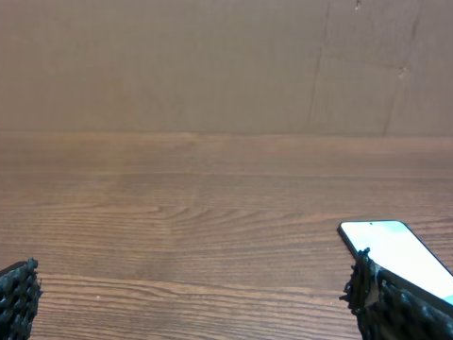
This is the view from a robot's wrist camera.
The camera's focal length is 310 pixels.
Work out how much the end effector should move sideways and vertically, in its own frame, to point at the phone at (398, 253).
Right by 21.9 centimeters; down by 14.0 centimeters.
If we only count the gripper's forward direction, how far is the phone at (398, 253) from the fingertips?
17.1 centimeters.
